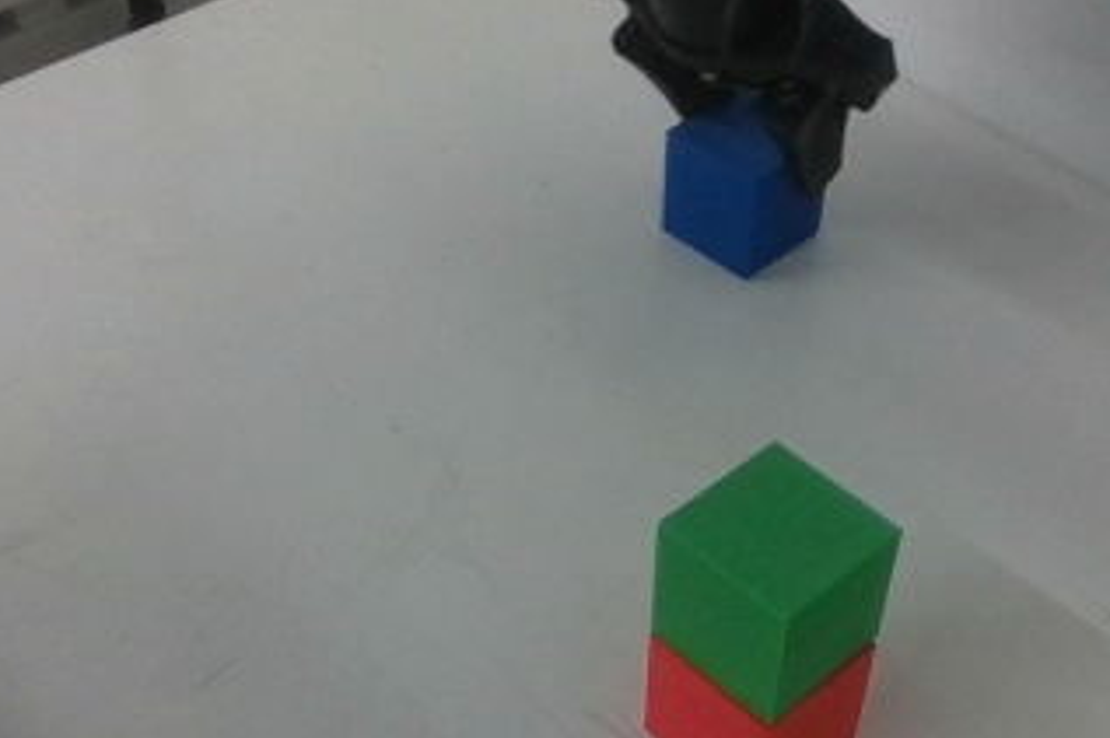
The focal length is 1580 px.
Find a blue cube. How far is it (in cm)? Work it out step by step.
Location: (744, 211)
Endpoints: (680, 123), (775, 261)
Apparent size = √((775 − 680)² + (261 − 123)²) = 168 px
Physical size ≈ 7.1 cm
Depth = focal length × physical size / apparent size = 1580 × 7.1 / 168 = 66.8 cm
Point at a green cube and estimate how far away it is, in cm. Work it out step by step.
Location: (772, 561)
Endpoints: (687, 504), (860, 652)
Apparent size = √((860 − 687)² + (652 − 504)²) = 228 px
Physical size ≈ 6.9 cm
Depth = focal length × physical size / apparent size = 1580 × 6.9 / 228 = 47.8 cm
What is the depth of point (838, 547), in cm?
44.7
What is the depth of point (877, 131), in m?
0.772
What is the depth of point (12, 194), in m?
0.697
